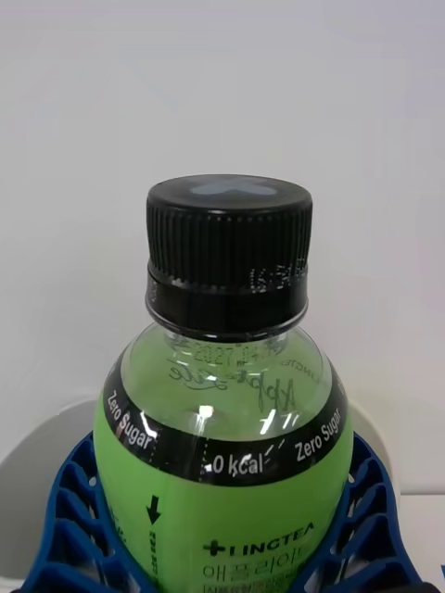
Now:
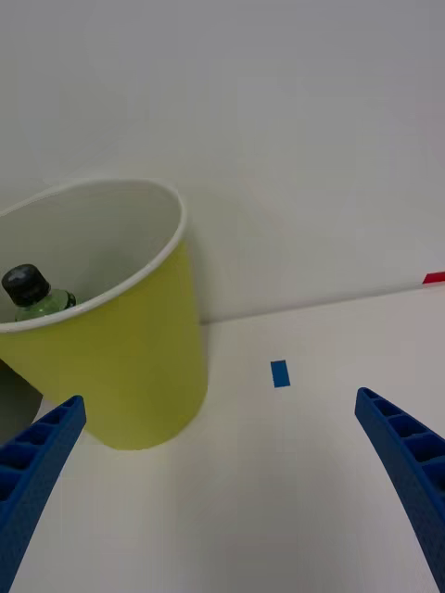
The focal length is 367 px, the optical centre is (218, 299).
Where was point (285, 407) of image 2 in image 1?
out of view
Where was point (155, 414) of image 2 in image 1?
out of view
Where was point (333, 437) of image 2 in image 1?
out of view
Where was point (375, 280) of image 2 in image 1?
out of view
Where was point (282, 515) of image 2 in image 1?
out of view
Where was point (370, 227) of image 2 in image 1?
out of view
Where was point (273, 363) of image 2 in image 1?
out of view
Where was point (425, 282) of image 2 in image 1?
out of view
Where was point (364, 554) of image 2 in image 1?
out of view
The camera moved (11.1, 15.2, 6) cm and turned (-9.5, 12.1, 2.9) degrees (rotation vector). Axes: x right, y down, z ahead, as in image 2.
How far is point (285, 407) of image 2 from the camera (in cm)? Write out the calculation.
Same point in image 1: out of view, so can't triangulate
Estimated depth ≈ 40.6 cm
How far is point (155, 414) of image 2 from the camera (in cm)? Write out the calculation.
Same point in image 1: out of view, so can't triangulate
Estimated depth ≈ 35.2 cm
